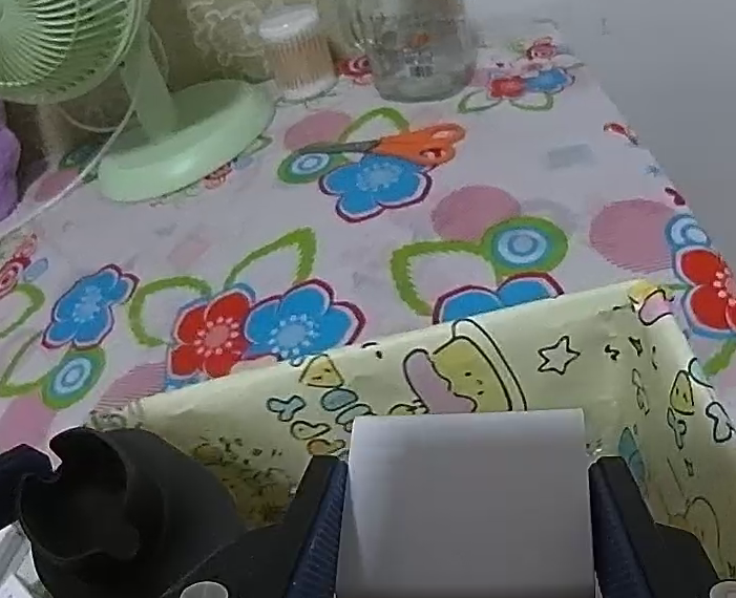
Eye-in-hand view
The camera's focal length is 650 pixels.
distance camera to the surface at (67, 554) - 13.8 centimeters
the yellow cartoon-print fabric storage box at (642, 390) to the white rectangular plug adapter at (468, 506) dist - 10.3 centimeters
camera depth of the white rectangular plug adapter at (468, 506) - 10.8 centimeters
